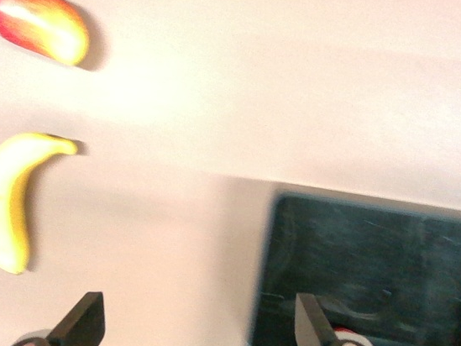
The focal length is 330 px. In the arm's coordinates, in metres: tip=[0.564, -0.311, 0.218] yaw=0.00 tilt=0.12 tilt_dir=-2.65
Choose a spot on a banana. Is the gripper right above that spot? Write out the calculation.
Banana: pixel (9, 167)
Where the gripper would land: (232, 212)
Error right in the image ≈ -0.257 m
Error up in the image ≈ 0.059 m
Image right, in the arm's axes = (cos(yaw), sin(yaw)) = (cos(0.00), sin(0.00)) = (1.000, 0.000)
Image up, in the arm's axes = (-sin(yaw), cos(yaw)) = (0.000, 1.000)
Move = error right × image right + error up × image up = -0.257 × (1.000, 0.000) + 0.059 × (0.000, 1.000) = (-0.257, 0.059) m
Goal = tip + move = (0.564, -0.311) + (-0.257, 0.059) = (0.307, -0.252) m
Distance to move = √((-0.257)² + 0.059²) = 0.264 m
Lined up (within 0.02 m)? 0.264 ≥ 0.02, so no
